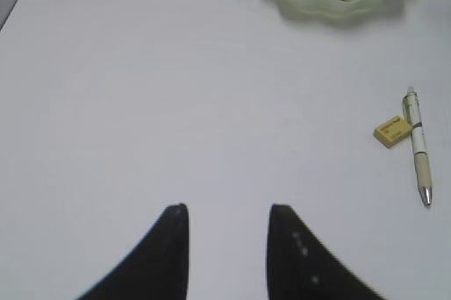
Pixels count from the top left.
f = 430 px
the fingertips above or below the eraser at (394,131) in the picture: below
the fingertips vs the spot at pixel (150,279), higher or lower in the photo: higher
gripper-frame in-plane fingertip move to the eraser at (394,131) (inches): right: 6.7; down: 3.6
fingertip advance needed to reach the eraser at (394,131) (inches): 11.7
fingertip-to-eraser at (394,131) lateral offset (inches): right: 6.7
